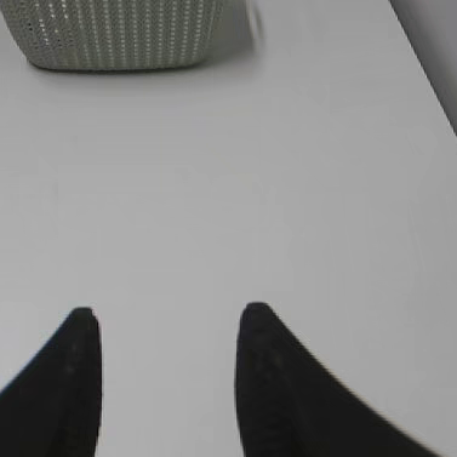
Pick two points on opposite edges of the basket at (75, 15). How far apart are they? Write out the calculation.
True span ~ 18.2 cm
Opposite edges: (4, 15), (221, 15)
Span in pixels = 221 - 4 = 217 px
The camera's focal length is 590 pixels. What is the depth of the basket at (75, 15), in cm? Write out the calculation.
Depth = focal length * true span / span in pixels = 590 * 18.2 / 217 = 49.5 cm
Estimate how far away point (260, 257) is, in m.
0.410
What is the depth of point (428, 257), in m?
0.412
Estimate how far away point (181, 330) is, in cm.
37.4
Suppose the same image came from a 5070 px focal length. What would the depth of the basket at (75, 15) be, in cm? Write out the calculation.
Depth = focal length * true span / span in pixels = 5070 * 18.2 / 217 = 425.2 cm
